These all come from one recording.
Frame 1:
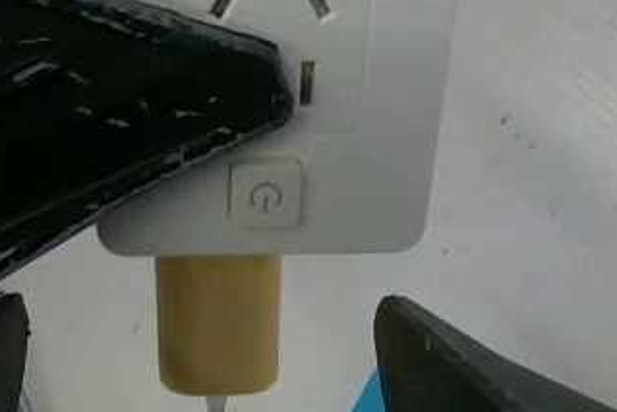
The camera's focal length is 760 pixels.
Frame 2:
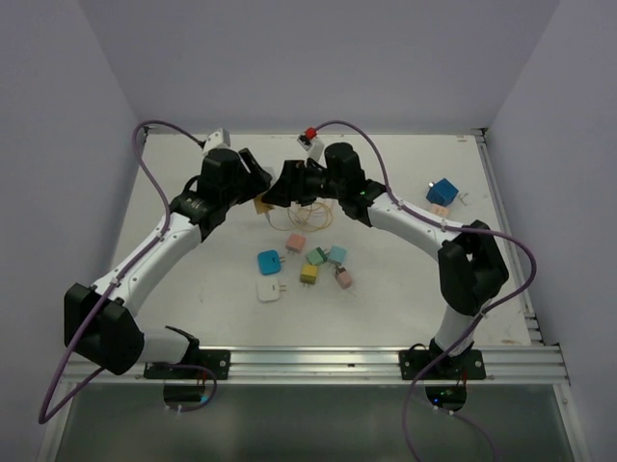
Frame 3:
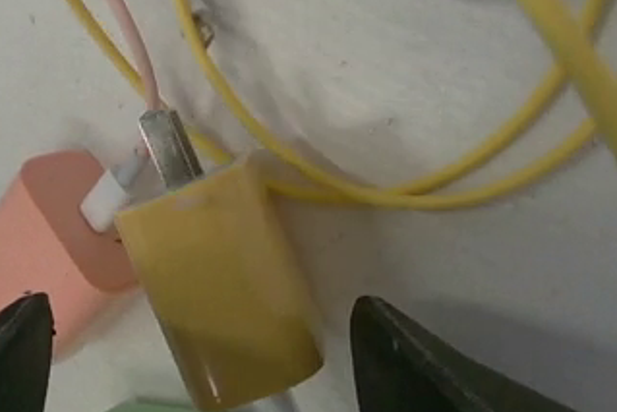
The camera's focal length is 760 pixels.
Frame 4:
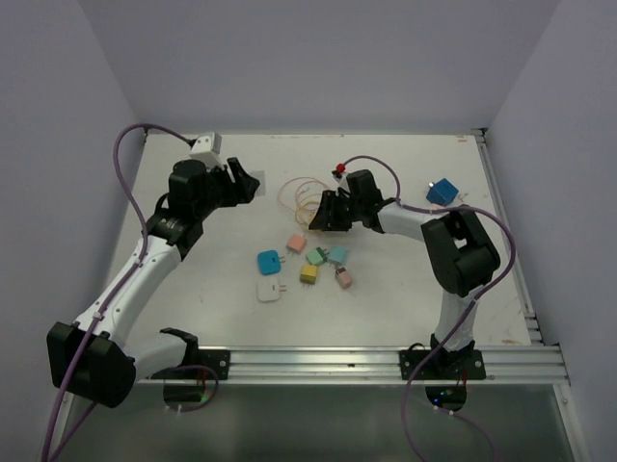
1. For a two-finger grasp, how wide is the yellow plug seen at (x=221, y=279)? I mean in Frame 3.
The yellow plug seen at (x=221, y=279) is approximately 2.8 centimeters in width.
